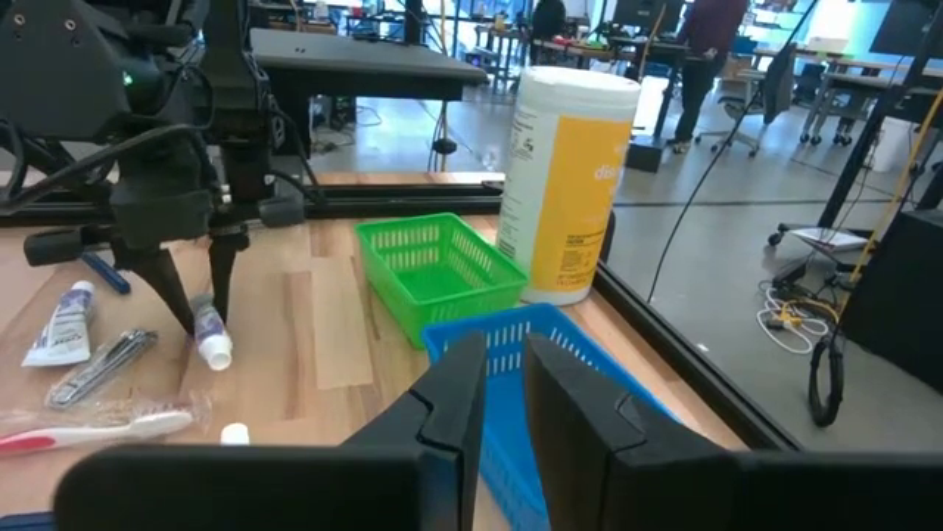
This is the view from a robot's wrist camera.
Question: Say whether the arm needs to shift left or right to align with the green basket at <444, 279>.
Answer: left

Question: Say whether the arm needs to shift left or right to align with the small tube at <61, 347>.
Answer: left

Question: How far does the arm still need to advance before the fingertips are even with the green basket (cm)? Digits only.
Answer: 37.0

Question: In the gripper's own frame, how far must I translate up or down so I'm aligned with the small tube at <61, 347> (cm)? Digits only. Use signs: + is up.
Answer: -11.7

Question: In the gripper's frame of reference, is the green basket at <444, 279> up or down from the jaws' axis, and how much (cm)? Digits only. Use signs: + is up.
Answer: -13.1

